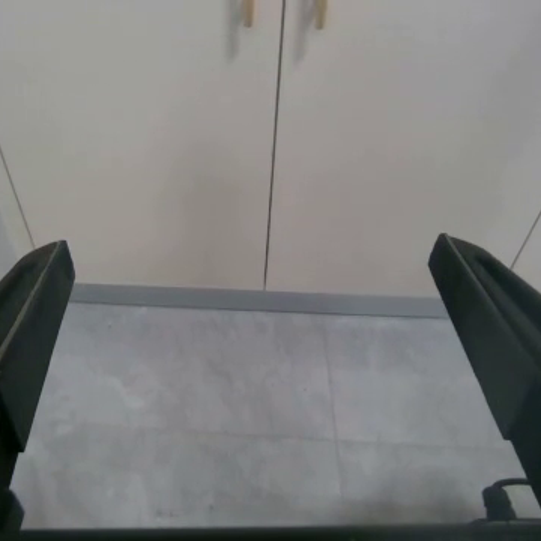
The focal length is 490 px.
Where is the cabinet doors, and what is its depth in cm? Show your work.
Pixel: (190, 136)
Opposite edges: (3, 144), (271, 144)
Size in the image = 271 − 3 = 268 px
Physical size ≈ 38.1 cm
Depth = focal length × physical size / size in the image = 490 × 38.1 / 268 = 69.7 cm
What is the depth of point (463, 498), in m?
0.717
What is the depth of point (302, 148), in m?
0.680
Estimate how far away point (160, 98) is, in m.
0.639
